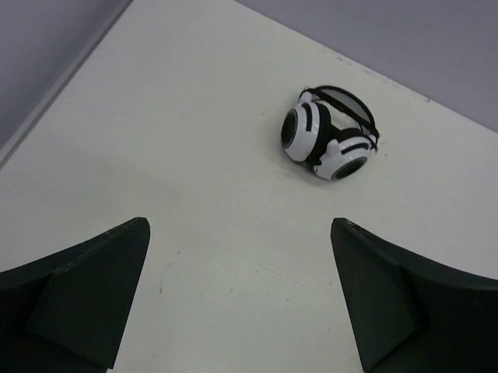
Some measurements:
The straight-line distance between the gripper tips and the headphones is 0.334 meters.
